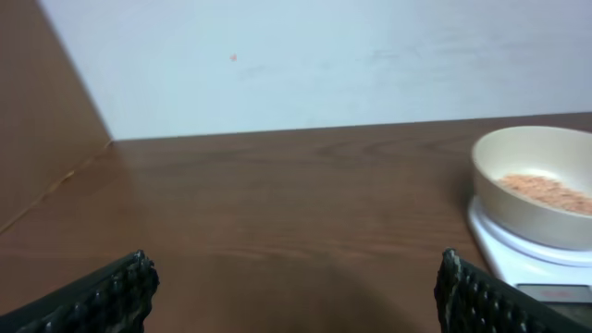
- Please say distance from gripper finger tip until the scale near [548, 271]. (Unit: inches) Format: JSON
- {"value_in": 12.9}
- What is the projected distance from the fingertips to the bowl near [535, 151] along the approach direction? (Unit: inches) Format: JSON
- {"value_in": 10.9}
- For the bowl near [535, 151], what's the left/right correction for the gripper? (Unit: inches) Format: JSON Count left as positive.
- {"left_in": -11.8}
